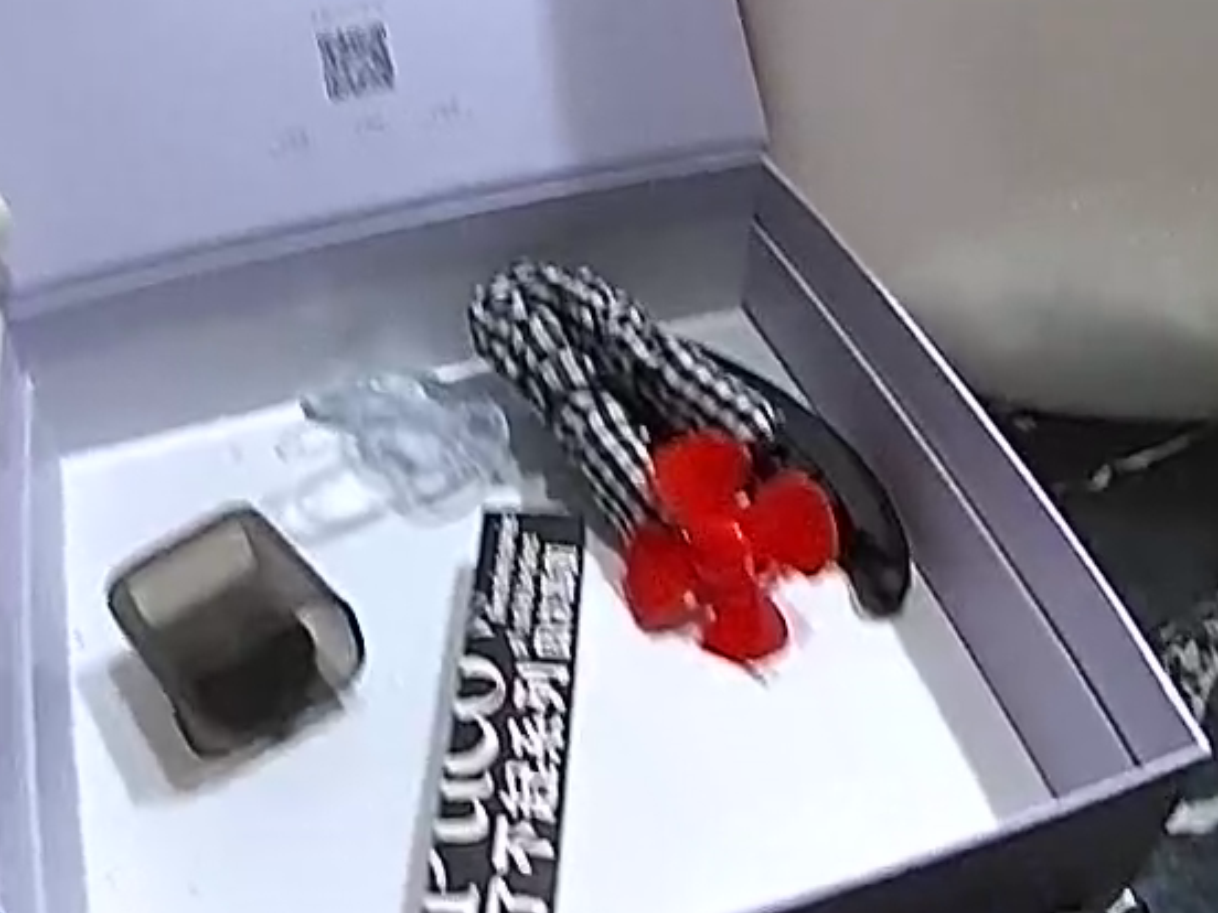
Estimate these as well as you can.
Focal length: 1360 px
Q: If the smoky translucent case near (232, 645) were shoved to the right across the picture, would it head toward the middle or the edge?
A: the middle
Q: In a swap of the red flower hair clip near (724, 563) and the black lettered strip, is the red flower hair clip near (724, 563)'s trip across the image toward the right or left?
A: left
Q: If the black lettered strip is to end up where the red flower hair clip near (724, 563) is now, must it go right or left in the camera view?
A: right
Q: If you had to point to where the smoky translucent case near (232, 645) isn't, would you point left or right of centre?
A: right
